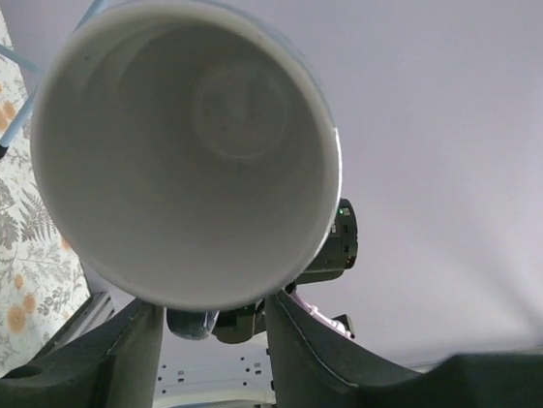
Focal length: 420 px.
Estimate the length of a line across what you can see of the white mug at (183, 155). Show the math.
True span ≈ 6.4 cm
Opposite edges: (32, 155), (340, 155)
Span in the image = 340 - 32 = 308 px
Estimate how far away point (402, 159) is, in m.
0.789
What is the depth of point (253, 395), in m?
0.534
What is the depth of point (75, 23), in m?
0.749
